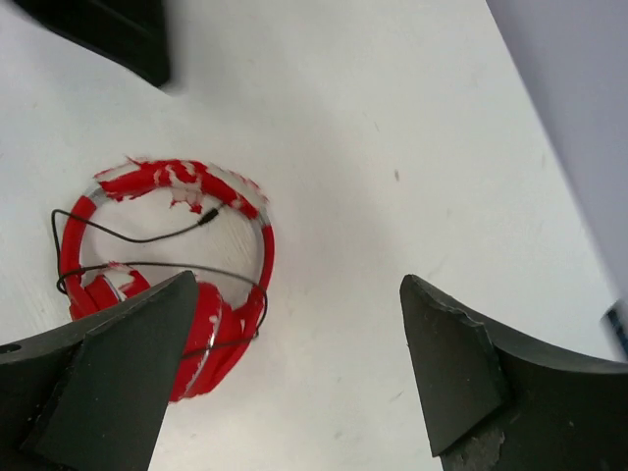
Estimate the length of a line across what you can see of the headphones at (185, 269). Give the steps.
True size ≈ 18.5 cm
Edges: (88, 188), (256, 328)
Apparent size = sqrt((256 - 88)^2 + (328 - 188)^2) = 219 px
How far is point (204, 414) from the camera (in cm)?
33.7
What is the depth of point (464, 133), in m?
0.443
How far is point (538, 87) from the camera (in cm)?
46.9
